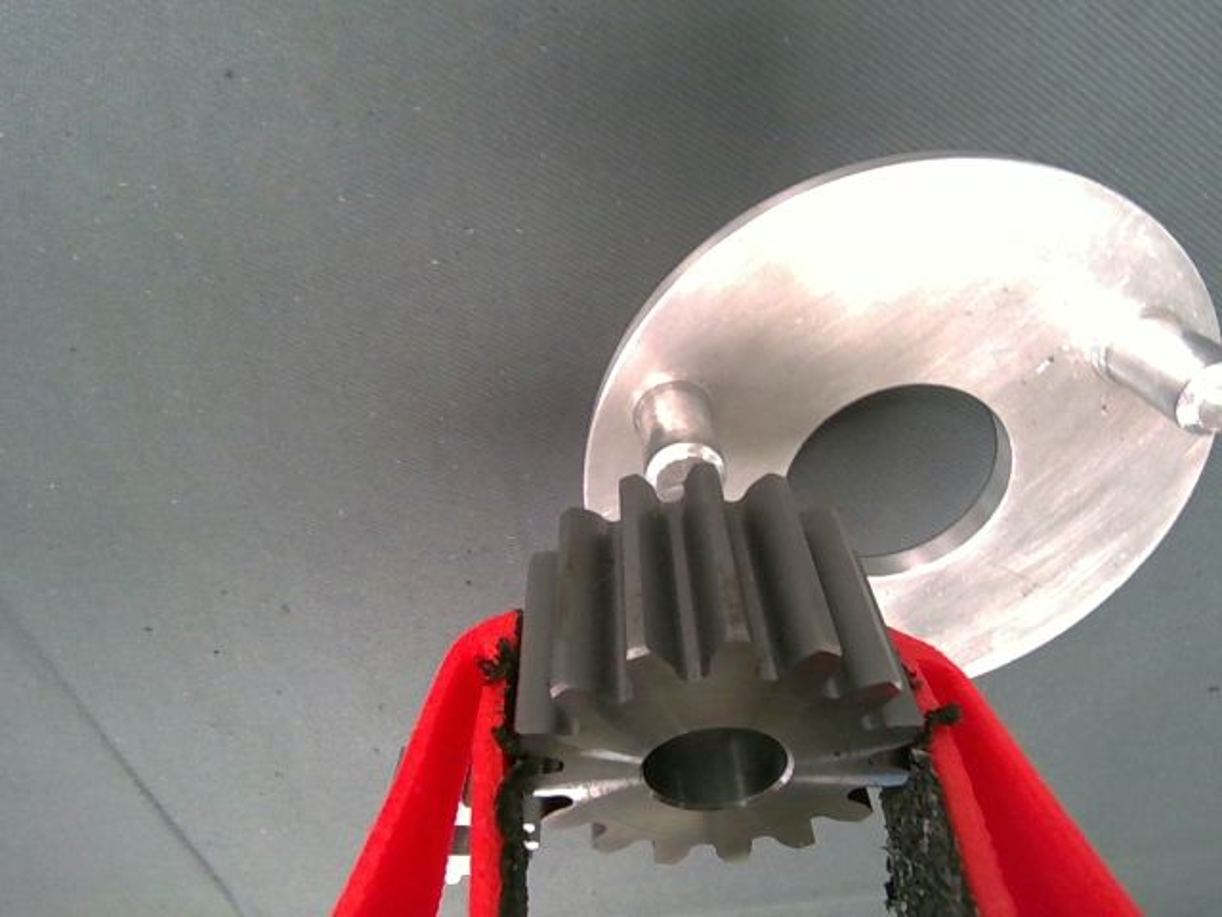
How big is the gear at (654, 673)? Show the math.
Actual size ≈ 3.7 cm
Edges: (518, 700), (884, 629)
Size in pixels = √((884 − 518)² + (700 − 629)²) = 373 px
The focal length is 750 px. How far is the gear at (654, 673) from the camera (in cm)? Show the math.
Depth = focal length × actual size / size in pixels = 750 × 3.7 / 373 = 7.4 cm
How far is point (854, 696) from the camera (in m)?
0.071
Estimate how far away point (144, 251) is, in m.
0.134
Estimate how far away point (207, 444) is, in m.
0.155
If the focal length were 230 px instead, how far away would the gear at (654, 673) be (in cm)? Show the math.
Depth = focal length × actual size / size in pixels = 230 × 3.7 / 373 = 2.3 cm
